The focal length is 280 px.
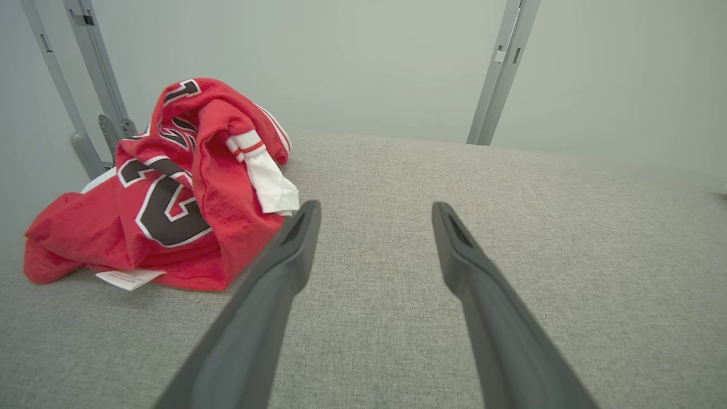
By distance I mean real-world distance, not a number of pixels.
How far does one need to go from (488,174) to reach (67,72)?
93.9 cm

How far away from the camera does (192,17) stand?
0.628 metres

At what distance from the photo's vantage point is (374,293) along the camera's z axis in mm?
207

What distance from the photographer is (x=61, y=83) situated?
0.585 meters

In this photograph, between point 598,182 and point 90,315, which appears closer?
point 90,315

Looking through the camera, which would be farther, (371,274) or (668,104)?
(668,104)

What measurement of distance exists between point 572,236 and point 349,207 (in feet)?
0.741

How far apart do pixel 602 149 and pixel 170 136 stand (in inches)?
40.06

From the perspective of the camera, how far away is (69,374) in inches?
5.92

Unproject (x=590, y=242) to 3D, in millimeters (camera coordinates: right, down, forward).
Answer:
(223, 46, 266)

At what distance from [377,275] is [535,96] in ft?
2.400

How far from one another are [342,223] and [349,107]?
542 millimetres

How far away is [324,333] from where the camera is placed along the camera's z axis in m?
0.182

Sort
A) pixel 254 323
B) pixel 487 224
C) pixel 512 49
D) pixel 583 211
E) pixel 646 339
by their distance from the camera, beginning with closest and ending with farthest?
pixel 254 323
pixel 646 339
pixel 487 224
pixel 583 211
pixel 512 49

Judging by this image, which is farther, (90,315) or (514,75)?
(514,75)

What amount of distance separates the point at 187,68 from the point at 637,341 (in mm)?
924

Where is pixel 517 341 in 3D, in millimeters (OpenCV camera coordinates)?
(33, 31, 58)

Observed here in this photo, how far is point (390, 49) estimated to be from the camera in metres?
0.657

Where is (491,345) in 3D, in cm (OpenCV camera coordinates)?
(2.8, 3.3, 6.1)

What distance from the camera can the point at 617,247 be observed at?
26.3cm

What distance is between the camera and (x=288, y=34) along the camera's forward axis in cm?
64.5

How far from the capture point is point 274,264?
7.7 centimetres

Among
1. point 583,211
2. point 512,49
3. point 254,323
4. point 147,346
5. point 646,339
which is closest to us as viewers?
point 254,323
